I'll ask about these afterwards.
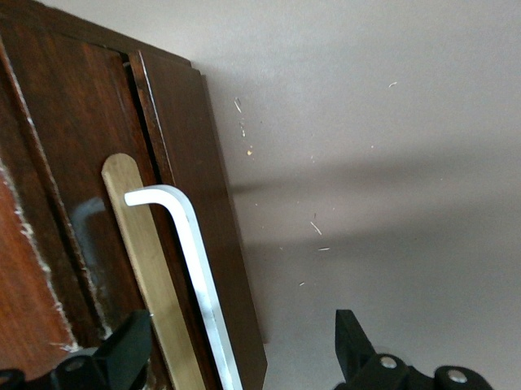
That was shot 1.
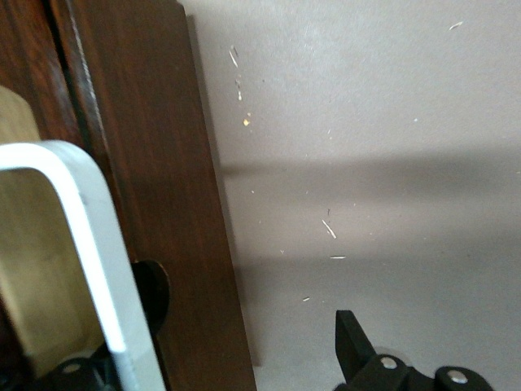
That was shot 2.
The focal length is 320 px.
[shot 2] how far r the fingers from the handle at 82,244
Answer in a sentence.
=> The gap from the gripper tips to the handle at 82,244 is around 9.4 cm.
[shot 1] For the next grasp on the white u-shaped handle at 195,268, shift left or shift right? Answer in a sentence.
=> Aligning the TCP with the white u-shaped handle at 195,268 requires a shift to the left.
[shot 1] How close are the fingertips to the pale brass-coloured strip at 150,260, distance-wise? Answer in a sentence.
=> The pale brass-coloured strip at 150,260 lies roughly 6.2 cm from the fingertips.
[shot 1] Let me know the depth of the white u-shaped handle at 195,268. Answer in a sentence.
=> The white u-shaped handle at 195,268 appears at a camera distance of 17.0 cm.
